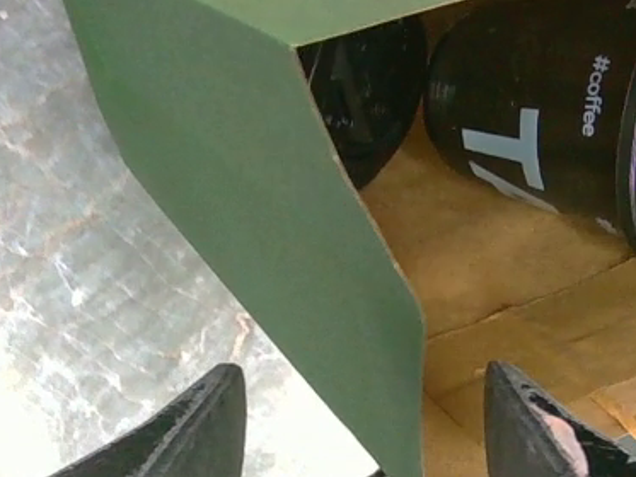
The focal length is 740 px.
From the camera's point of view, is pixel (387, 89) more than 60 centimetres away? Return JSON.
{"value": false}
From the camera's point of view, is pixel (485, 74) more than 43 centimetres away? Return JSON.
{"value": false}
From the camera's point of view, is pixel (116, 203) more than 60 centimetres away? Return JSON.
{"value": false}
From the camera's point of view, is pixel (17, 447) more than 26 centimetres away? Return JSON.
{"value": true}
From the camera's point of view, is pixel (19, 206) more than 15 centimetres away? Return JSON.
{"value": true}
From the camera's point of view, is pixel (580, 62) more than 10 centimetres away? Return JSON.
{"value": true}
